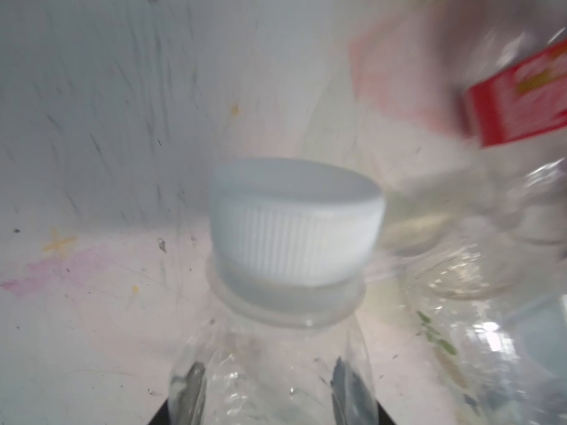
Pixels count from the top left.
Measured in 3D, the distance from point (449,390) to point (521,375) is 5.5 centimetres.
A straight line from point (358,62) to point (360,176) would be 6.3 centimetres long.
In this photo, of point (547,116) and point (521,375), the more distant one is point (521,375).
